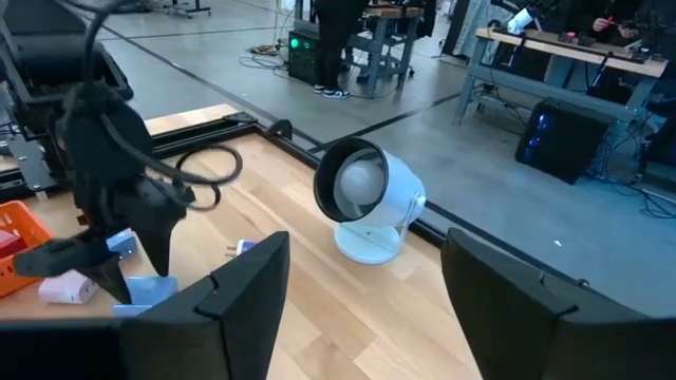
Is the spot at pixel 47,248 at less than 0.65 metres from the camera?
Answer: yes
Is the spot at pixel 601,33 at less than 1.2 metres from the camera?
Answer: no
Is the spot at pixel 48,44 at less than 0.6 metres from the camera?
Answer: yes
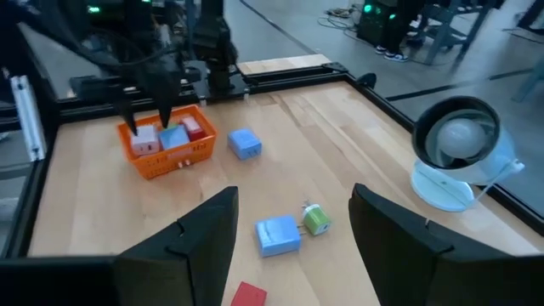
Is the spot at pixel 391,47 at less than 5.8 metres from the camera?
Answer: yes
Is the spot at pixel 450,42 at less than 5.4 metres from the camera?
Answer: yes
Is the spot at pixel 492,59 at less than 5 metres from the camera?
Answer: yes
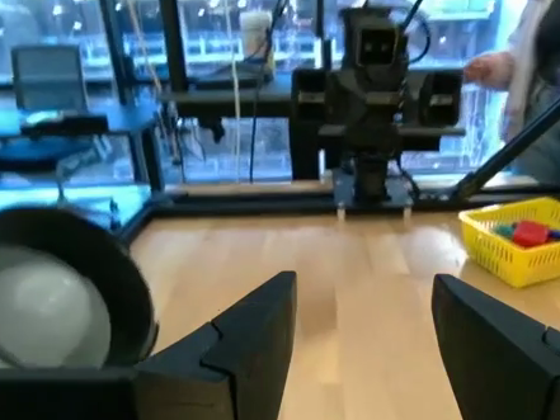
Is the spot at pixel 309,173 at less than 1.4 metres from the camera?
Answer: yes
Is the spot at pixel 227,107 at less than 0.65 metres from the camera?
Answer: no
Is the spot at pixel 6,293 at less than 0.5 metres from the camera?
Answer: yes
